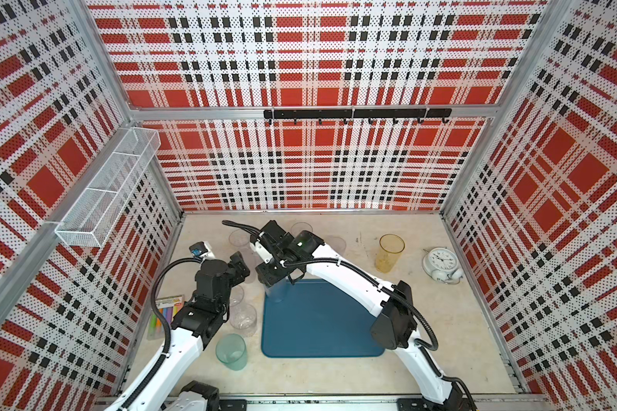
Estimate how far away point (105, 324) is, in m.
0.818
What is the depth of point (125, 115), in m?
0.893
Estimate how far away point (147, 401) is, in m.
0.431
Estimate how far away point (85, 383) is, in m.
0.738
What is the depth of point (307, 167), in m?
1.119
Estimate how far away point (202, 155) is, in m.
1.061
